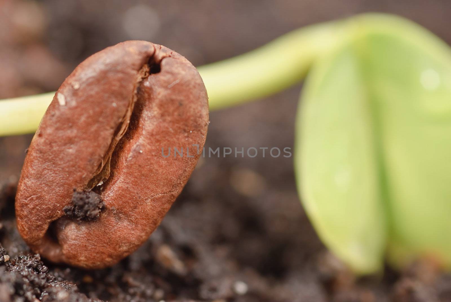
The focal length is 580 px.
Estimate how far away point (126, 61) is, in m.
0.03
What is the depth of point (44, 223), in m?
0.03
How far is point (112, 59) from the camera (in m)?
0.03
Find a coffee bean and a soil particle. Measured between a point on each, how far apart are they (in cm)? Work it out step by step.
Coffee bean: at (111, 153), depth ≈ 2.7 cm
Soil particle: at (84, 205), depth ≈ 2.7 cm
Offset across the image ≈ 0.3 cm
Depth offset = 2.7 − 2.7 = 0.0 cm
Total distance = √(offset across the image² + depth offset²) = √(0.3² + 0.0²) = 0.3 cm
